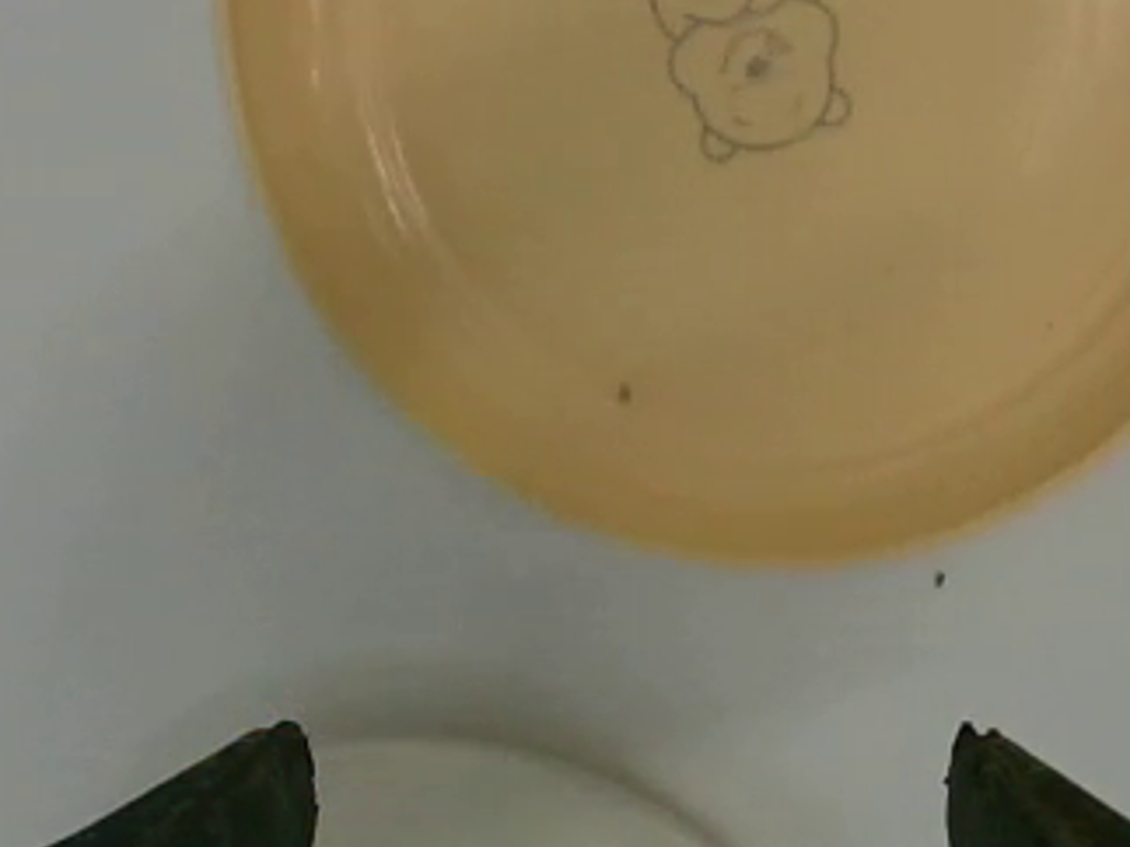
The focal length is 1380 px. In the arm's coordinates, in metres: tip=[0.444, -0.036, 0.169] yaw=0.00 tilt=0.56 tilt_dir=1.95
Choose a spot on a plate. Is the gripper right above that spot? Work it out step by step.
Plate: pixel (771, 141)
Going straight down, the gripper lands at: (814, 430)
Error right in the picture ~ -0.009 m
Error up in the picture ~ 0.058 m
Picture right, in the arm's axes = (cos(yaw), sin(yaw)) = (cos(0.00), sin(0.00)) = (1.000, 0.000)
Picture up, in the arm's axes = (-sin(yaw), cos(yaw)) = (0.000, 1.000)
Move = error right * picture right + error up * picture up = -0.009 * (1.000, 0.000) + 0.058 * (0.000, 1.000) = (-0.009, 0.058) m
Target = tip + move = (0.444, -0.036) + (-0.009, 0.058) = (0.435, 0.022) m
Length of the move = sqrt((-0.009)**2 + 0.058**2) = 0.059 m
Lined up (within 0.02 m)? 0.059 >= 0.02, so no
